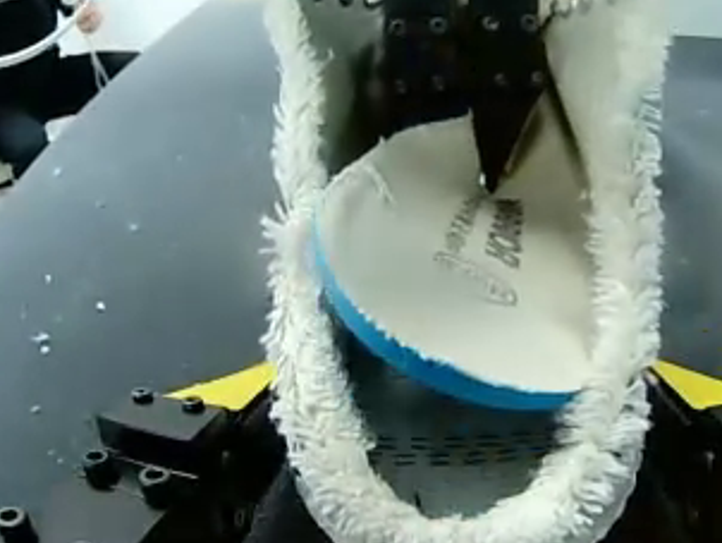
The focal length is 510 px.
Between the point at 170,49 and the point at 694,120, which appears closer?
the point at 694,120

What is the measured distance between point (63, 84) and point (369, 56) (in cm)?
147.1

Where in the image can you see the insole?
(443, 271)

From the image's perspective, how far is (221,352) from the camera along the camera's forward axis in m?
0.145

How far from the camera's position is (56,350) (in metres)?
0.153

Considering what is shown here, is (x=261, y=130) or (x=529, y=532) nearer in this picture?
(x=529, y=532)

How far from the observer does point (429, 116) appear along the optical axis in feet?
0.467

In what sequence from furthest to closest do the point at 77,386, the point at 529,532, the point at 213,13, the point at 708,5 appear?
the point at 213,13
the point at 708,5
the point at 77,386
the point at 529,532

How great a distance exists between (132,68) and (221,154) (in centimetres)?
22.2

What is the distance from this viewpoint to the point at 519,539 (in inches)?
2.81

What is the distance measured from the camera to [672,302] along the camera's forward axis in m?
0.131

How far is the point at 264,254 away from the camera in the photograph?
0.569 feet

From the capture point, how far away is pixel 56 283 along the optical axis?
7.05 inches

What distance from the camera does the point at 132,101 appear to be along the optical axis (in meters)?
0.310

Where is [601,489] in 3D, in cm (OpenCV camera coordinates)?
(3.7, 3.8, 7.2)

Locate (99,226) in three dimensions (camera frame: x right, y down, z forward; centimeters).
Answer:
(-11.8, -1.5, 20.4)

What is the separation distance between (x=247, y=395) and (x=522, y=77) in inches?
4.41

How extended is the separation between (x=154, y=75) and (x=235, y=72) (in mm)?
84
